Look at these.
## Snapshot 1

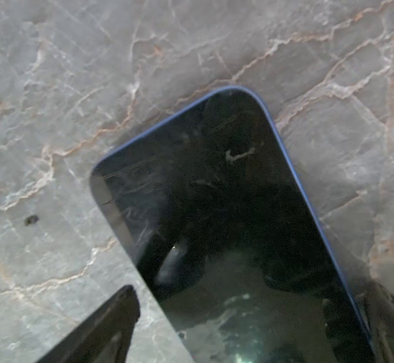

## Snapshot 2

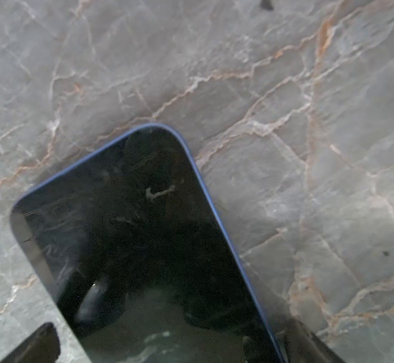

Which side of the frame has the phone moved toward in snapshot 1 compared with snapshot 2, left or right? Right.
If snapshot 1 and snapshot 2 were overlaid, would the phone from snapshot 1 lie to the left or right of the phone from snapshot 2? Right.
